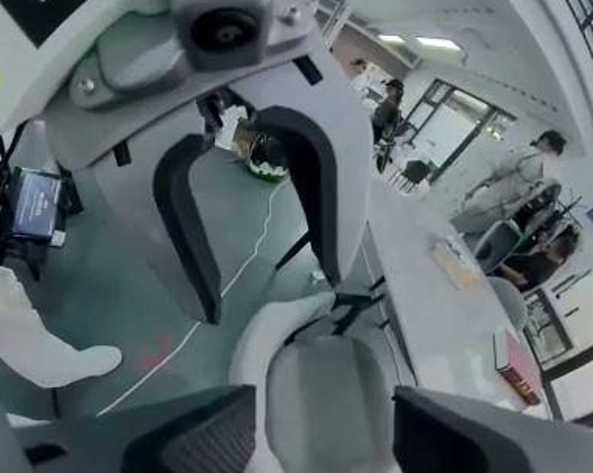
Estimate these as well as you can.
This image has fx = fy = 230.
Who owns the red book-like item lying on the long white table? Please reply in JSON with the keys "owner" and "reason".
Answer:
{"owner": null, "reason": "The photo doesn't show who it belongs to, so I can't tell."}
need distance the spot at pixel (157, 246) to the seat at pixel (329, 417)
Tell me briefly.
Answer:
Roughly 23.4 inches.
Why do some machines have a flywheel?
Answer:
A flywheel stores rotational energy, which helps keep the machine's speed steady.
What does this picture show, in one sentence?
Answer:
A tilted, wide-angle view from a gripper shows a room with a green-grey floor, a long white table, chairs and several people in the background.
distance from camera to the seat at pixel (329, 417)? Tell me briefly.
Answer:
It's about 18.7 inches away.
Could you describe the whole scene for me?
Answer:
Dark gripper fingers and pale machine parts fill much of the foreground, above a green-grey floor with a white cable running across it. A pale chair stands beside a long white table that has a red book-like item on it. Several people are farther back on the right, in a bright room with ceiling lights and windows.
